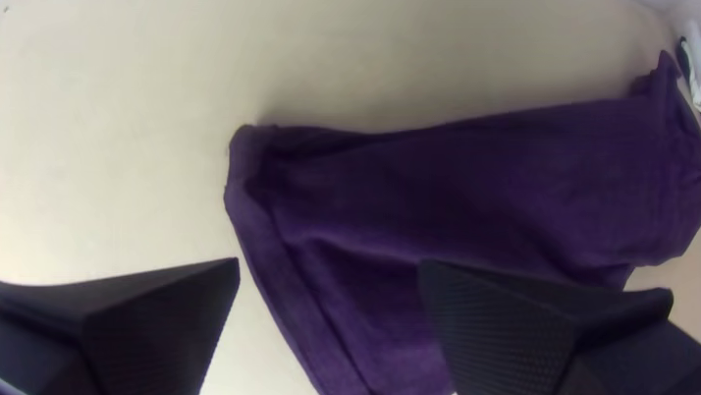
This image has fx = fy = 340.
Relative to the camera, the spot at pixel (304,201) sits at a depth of 6 in.
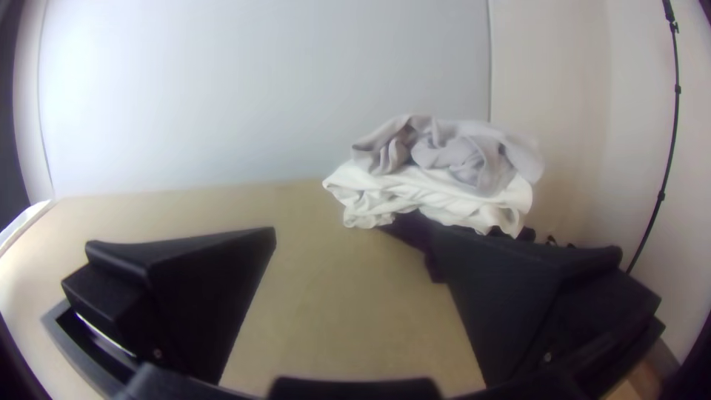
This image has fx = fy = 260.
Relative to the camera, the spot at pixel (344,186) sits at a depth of 14 in.
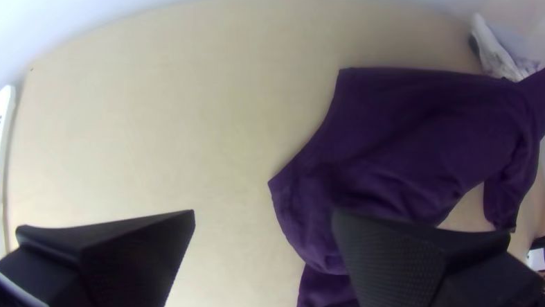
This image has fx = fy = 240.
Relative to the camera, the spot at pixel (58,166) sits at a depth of 8 in.
